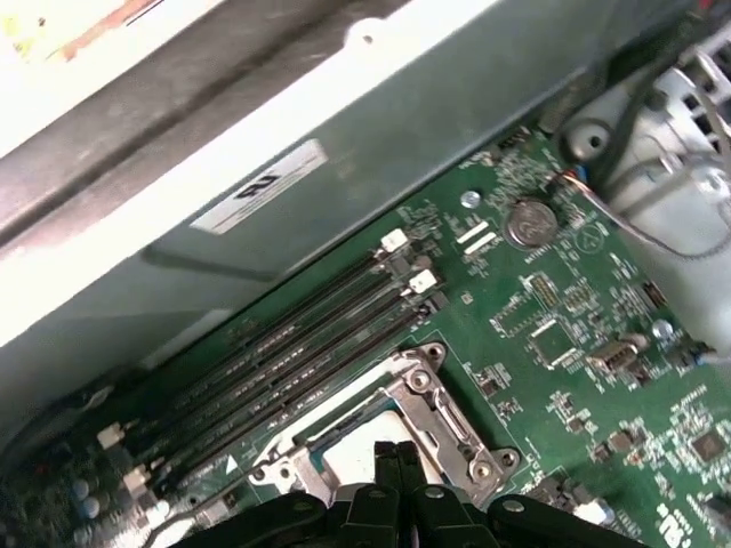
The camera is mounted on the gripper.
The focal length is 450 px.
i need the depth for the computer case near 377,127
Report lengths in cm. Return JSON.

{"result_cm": 10.4}

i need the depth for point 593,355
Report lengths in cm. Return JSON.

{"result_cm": 19.4}

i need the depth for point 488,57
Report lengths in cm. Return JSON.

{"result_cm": 10.8}

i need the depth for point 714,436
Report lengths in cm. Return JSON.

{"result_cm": 19.2}

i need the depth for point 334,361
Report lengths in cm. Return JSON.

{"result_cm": 19.8}

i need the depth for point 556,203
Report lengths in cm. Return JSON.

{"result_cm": 20.0}

